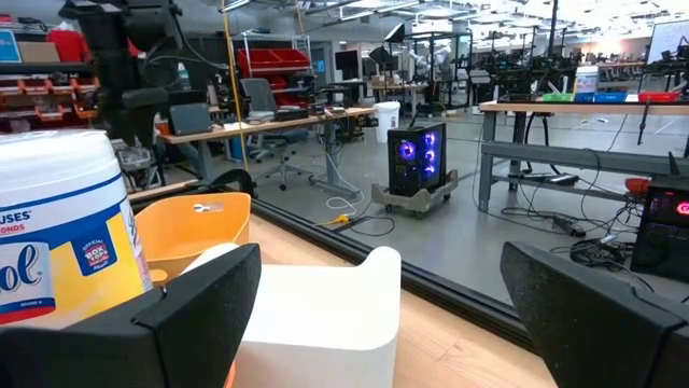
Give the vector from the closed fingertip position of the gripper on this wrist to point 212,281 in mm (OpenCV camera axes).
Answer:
(-40, 1, -32)

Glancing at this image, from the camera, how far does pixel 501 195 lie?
9.800ft

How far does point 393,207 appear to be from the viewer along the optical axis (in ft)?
9.615

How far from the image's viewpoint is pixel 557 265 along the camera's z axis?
3.34 inches

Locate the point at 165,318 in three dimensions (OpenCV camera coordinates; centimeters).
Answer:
(-3.2, 2.2, 6.1)

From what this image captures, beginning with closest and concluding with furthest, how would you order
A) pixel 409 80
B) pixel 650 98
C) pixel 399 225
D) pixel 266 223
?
pixel 266 223
pixel 650 98
pixel 399 225
pixel 409 80

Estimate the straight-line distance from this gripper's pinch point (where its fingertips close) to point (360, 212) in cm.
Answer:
278.2

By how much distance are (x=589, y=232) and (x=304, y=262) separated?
243.5 centimetres

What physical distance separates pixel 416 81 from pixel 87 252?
4.981 metres

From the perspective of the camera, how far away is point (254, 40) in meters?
4.358

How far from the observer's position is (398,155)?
2905 mm

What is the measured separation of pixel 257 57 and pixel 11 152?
4.136 meters

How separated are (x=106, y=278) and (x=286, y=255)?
0.364m

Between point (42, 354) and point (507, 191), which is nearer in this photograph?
point (42, 354)

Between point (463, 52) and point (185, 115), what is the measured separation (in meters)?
3.782

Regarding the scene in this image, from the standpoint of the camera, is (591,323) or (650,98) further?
(650,98)

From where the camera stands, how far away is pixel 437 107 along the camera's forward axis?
475.4 cm

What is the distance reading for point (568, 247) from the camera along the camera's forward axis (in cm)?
211.9

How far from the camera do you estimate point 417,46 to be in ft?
15.553

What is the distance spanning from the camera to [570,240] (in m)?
2.202

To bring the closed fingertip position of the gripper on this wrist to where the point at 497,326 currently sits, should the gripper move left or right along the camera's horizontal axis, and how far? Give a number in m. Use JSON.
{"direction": "right", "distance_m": 0.140}

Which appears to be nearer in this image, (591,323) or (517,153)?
(591,323)

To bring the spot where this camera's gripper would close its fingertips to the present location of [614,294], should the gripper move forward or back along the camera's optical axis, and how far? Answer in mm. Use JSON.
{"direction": "back", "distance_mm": 40}

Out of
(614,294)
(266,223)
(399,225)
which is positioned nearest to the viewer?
(614,294)

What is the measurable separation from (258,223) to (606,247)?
2.136 m

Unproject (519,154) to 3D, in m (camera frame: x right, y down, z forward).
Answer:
(1.070, -0.251, 2.134)

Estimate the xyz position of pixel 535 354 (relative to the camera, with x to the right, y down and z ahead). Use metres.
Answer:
(0.173, 0.144, 0.314)
